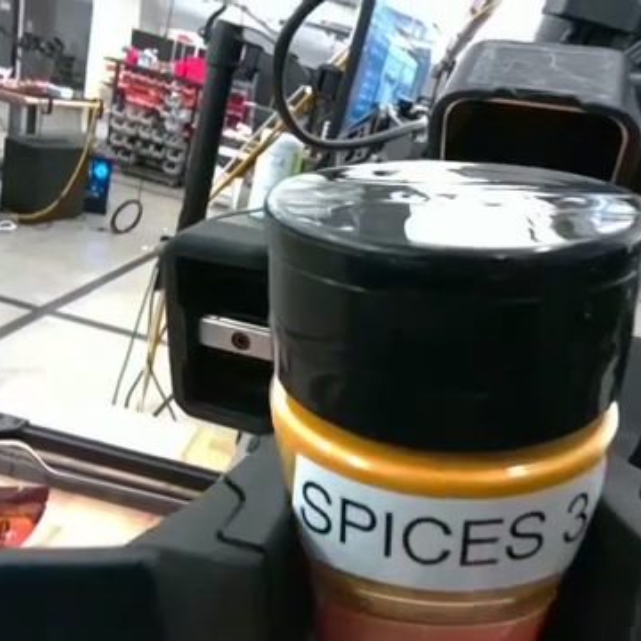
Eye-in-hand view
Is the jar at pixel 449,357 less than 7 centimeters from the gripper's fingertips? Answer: Yes.
